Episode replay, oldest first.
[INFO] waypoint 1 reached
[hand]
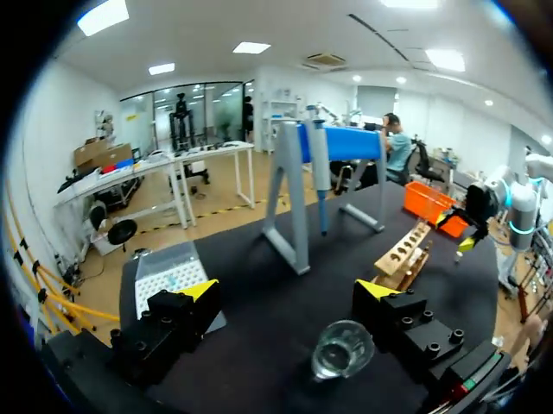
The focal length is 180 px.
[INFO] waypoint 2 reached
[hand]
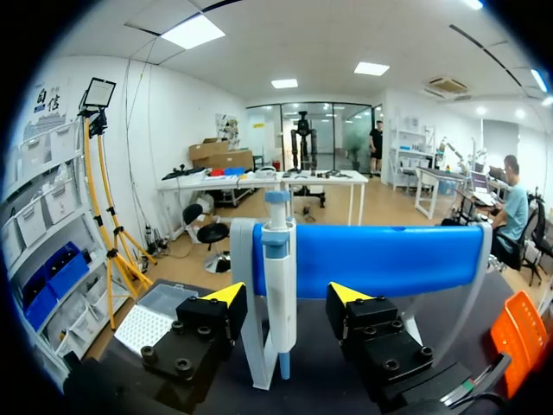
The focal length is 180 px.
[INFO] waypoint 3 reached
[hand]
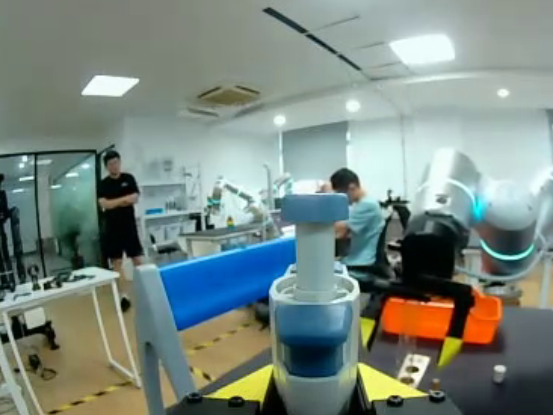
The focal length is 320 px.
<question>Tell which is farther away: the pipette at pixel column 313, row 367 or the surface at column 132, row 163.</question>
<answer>the surface at column 132, row 163</answer>
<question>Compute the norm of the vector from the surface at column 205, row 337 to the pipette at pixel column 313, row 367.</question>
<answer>2.65 m</answer>
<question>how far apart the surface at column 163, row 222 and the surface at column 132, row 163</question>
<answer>1.06 m</answer>
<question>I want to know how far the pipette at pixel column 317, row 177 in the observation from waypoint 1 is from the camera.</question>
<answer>0.29 m</answer>
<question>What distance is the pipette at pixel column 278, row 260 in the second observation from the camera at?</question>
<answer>0.12 m</answer>
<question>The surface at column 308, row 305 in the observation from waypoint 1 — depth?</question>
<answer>0.29 m</answer>
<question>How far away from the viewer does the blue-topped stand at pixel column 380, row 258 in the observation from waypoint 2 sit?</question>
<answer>0.14 m</answer>
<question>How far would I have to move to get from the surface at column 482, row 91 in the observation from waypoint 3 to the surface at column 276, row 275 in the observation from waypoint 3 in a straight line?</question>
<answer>4.66 m</answer>
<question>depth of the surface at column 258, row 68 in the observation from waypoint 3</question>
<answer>3.53 m</answer>
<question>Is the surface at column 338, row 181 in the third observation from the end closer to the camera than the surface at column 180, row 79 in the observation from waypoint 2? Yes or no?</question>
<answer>yes</answer>
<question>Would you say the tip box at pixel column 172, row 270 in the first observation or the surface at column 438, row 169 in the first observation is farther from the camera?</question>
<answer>the surface at column 438, row 169 in the first observation</answer>
